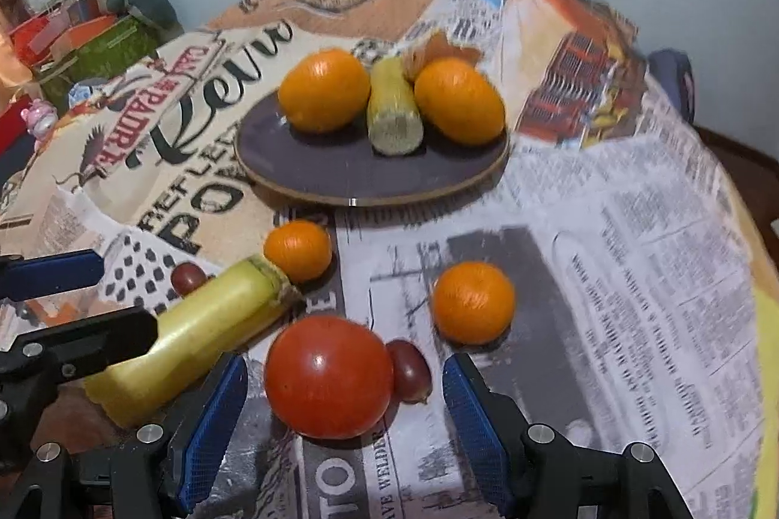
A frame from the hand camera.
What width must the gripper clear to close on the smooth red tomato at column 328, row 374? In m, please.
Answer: 0.047 m
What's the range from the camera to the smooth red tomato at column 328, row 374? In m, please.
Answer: 0.120 m
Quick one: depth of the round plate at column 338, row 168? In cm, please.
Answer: 23.6 cm
